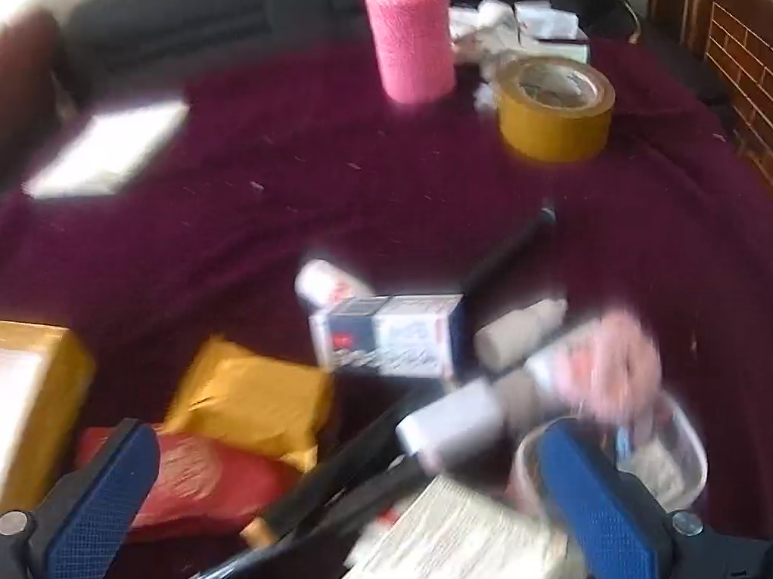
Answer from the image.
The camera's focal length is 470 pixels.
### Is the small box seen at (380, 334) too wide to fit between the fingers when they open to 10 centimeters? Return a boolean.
False

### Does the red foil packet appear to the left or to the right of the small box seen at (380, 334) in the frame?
Left

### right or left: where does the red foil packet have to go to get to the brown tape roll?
Right

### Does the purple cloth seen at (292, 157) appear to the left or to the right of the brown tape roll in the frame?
Left

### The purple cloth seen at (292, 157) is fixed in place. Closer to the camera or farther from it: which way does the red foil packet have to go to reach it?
Farther

